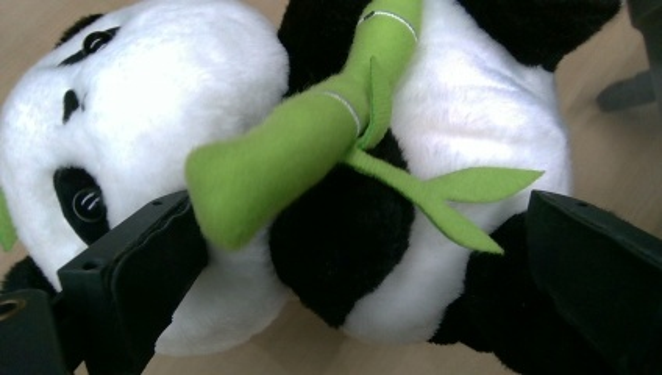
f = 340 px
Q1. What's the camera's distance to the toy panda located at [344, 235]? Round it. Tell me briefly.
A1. 9 cm.

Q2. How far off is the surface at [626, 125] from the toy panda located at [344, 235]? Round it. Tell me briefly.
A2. About 22 cm, straight-line.

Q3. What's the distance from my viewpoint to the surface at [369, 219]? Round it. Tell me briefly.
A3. I'd estimate 8 cm.

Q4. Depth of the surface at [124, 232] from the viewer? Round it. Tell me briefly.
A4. 7 cm or so.

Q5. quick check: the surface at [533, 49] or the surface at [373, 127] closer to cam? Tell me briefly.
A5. Closer: the surface at [373, 127]

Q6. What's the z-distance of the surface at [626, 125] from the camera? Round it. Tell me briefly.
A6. 21 cm, roughly.

